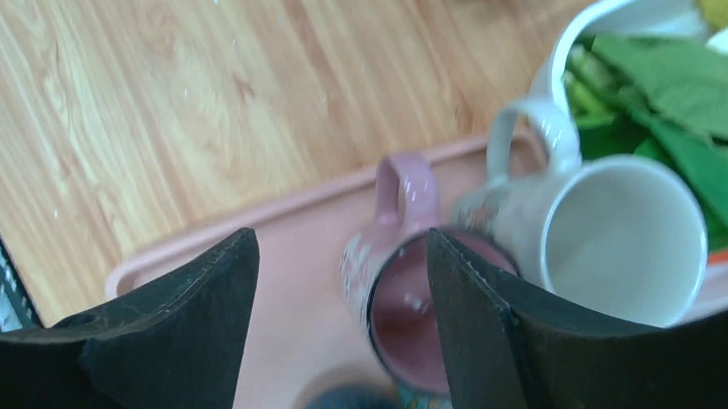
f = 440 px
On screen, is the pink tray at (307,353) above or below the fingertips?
below
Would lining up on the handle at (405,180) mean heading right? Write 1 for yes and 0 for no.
1
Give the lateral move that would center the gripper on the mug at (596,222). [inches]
right: 6.6in
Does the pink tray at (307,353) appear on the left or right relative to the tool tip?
left
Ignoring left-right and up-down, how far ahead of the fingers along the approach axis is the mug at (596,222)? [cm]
8.0cm
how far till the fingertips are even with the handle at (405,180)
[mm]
66mm
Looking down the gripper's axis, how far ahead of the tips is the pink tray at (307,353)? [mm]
30mm
